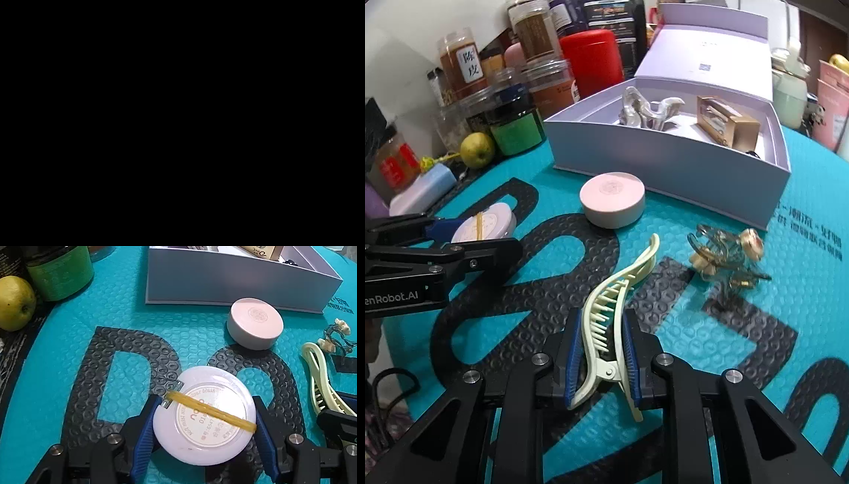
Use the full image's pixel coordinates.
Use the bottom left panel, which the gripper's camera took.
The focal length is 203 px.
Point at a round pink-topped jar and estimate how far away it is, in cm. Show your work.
Position in the image: (255, 323)
Endpoints: (229, 311), (278, 337)
Apparent span = √((278 − 229)² + (337 − 311)²) = 55 px
True span ≈ 4.7 cm
Depth = focal length × true span ÷ apparent span = 203 × 4.7 ÷ 55 = 17.3 cm
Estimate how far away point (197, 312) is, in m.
0.19
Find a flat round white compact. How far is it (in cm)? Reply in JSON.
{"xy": [204, 417], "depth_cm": 9.7}
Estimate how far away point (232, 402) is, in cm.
10.3
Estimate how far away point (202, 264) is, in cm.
16.3
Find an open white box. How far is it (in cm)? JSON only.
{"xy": [237, 281], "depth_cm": 18.2}
